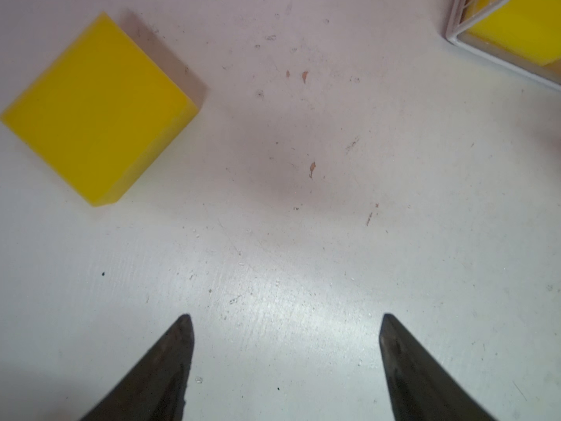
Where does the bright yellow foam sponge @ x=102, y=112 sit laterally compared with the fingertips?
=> Just about 10.8 cm left.
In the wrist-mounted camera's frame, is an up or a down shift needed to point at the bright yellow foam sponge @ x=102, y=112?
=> Head up to aim at the bright yellow foam sponge @ x=102, y=112.
